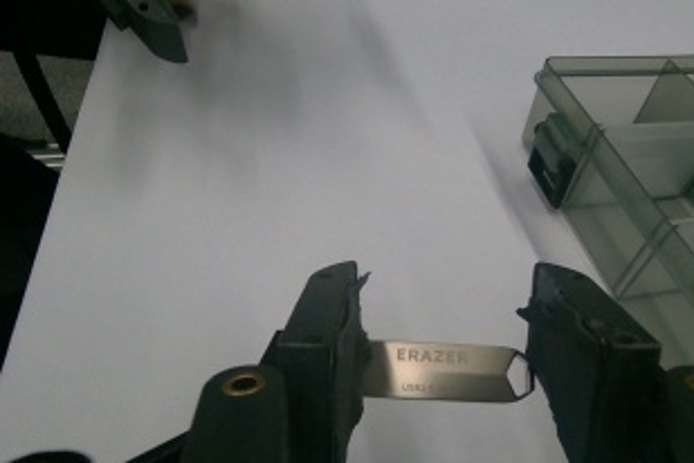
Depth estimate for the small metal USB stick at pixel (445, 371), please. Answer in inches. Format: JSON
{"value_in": 3.4}
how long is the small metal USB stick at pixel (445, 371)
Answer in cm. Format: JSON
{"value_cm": 2.5}
